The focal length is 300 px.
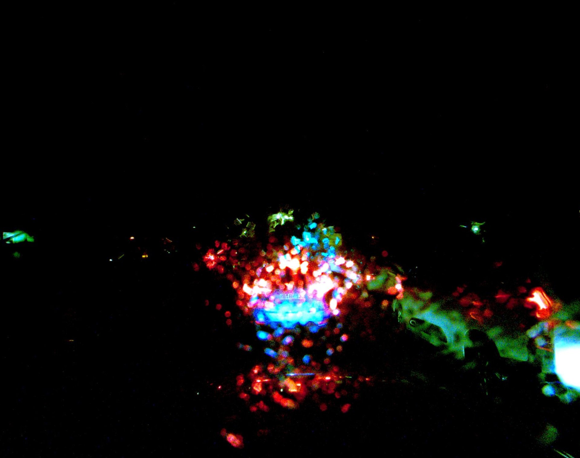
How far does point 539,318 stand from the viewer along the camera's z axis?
7.70 feet

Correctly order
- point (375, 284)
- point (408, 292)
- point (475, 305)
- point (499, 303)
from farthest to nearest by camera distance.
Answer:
point (375, 284) → point (408, 292) → point (475, 305) → point (499, 303)

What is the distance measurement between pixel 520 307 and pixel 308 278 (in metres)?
3.49

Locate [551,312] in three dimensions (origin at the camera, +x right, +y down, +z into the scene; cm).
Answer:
(224, 70, 236)

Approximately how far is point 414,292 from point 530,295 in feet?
8.52

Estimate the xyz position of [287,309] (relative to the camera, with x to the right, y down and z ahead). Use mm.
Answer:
(-46, 1497, 5443)

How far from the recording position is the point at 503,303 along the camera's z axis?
2648 millimetres

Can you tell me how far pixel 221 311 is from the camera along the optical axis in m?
9.37

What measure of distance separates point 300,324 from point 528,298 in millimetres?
3623

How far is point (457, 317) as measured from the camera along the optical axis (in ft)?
11.3

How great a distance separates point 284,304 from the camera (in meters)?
5.47

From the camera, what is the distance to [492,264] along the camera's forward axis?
9.62 ft

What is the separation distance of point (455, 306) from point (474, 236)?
2.88ft

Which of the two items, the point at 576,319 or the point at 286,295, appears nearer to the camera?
the point at 576,319

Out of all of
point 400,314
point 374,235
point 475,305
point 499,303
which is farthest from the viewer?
point 374,235

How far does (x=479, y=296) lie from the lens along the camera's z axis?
307 cm

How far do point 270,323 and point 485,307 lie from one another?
359 centimetres

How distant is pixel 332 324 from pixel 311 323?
1.34 feet

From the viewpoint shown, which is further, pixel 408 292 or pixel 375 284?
pixel 375 284

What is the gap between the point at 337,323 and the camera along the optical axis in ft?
17.5

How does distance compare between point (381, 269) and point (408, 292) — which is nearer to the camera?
point (408, 292)

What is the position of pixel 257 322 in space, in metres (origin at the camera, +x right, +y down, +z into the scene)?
(-0.60, 1.72, 5.43)

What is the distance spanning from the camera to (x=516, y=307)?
2.50 m
